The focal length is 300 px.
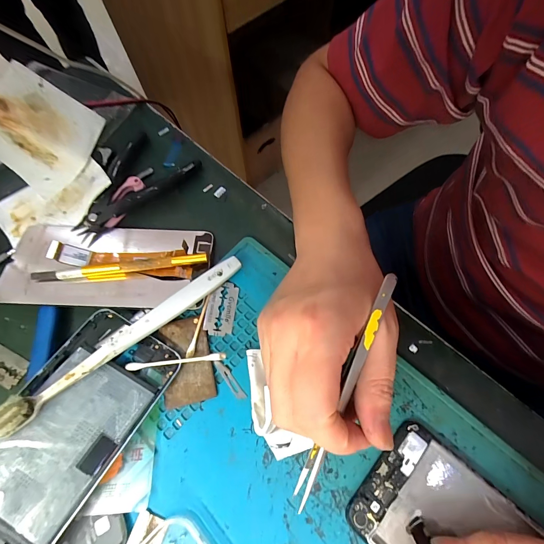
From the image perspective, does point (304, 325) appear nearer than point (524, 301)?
Yes

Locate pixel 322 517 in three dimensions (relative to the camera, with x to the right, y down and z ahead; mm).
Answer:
(31, 152, 184)

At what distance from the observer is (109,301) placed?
227 millimetres

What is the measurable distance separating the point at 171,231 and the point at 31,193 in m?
0.143

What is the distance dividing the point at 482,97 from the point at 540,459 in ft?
0.871

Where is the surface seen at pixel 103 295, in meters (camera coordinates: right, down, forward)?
(-0.130, 0.018, 0.229)

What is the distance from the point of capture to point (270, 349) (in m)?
0.169

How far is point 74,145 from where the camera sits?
0.897ft

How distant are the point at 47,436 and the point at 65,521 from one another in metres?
0.048

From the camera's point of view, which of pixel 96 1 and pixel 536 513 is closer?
pixel 536 513

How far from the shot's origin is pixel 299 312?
0.160 m

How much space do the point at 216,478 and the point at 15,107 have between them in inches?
12.85

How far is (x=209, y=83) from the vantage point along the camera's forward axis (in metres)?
0.983

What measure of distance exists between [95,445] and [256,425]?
102 mm

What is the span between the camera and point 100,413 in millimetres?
197

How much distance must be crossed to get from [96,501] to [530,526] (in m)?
0.258

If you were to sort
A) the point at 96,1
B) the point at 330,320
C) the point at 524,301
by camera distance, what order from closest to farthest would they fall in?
the point at 330,320 < the point at 524,301 < the point at 96,1

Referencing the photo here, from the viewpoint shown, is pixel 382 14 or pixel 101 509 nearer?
pixel 101 509

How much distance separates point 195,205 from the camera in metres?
0.274

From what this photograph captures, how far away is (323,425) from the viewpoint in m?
0.138

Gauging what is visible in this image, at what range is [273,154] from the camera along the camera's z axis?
1149 mm

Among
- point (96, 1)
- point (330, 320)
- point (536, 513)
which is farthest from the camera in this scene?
point (96, 1)

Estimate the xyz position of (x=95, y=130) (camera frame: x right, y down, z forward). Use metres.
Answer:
(-0.169, -0.136, 0.285)
